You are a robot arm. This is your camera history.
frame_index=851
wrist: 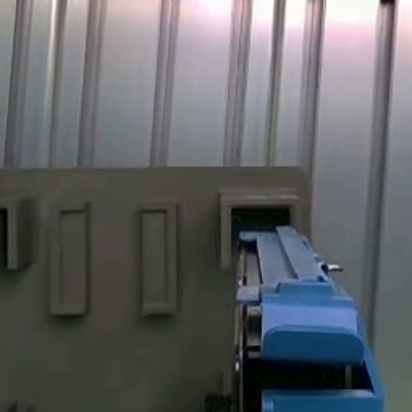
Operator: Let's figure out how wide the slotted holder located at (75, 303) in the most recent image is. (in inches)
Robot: 0.8
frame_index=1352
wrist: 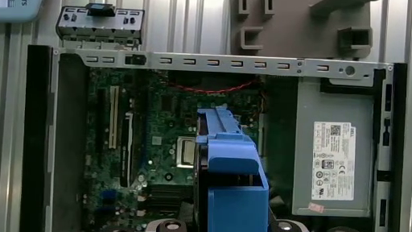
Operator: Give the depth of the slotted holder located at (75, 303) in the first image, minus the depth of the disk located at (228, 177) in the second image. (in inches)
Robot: 8.7
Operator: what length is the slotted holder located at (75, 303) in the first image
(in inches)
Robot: 2.3
